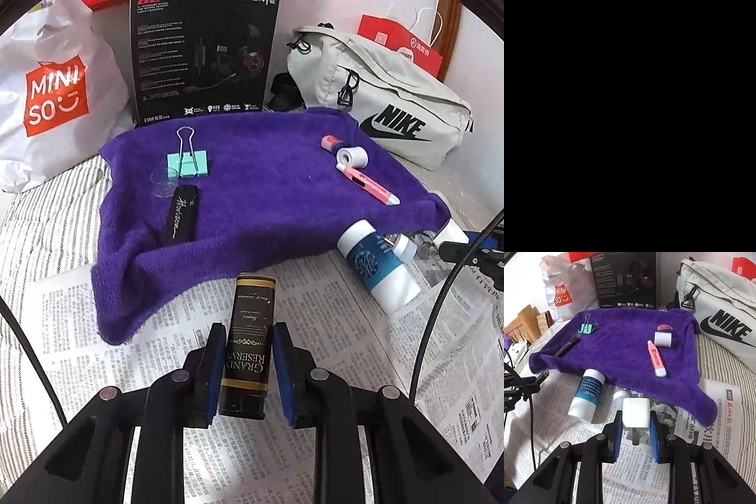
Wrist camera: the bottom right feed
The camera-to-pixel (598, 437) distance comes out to 2.9 inches.
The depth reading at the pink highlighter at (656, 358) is 7.5 inches.
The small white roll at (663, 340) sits 8.0 inches from the camera.
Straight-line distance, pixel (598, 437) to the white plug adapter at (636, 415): 1.6 inches.
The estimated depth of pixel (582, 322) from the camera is 12.4 inches.
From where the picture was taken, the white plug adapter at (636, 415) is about 4.0 inches away.
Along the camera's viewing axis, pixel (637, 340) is 9.5 inches out.
